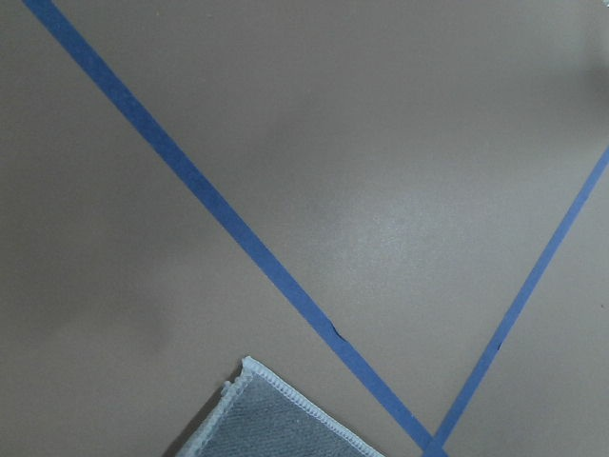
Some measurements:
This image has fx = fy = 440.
(1) Does the spot at 501,343 lie farther from the camera than the spot at 119,26?
Solution: yes
(2) Tell me the distance between the camera and the spot at 276,267. Report lengths in inches. Just the number.
Solution: 9.3
(3) How far off is the spot at 457,181 from whoever took this picture? Report lengths in inches. Just the number.
Solution: 11.9
(4) distance from the spot at 132,125 to the spot at 276,267? Report lengths in inches. Just the number.
Solution: 3.9
(5) how far away is the spot at 132,125 from the camera in this shot
Report lengths in inches. Just the number.
Solution: 8.3
(6) The spot at 251,155 vs the spot at 554,331: is the first one nearer the camera?
Solution: yes
(7) Distance, the spot at 554,331 to the spot at 251,155? Report lengths in inches. Just the number.
Solution: 10.3
(8) How far is the spot at 119,26 from the spot at 457,181? Report lengths in inches. Just the number.
Solution: 8.8
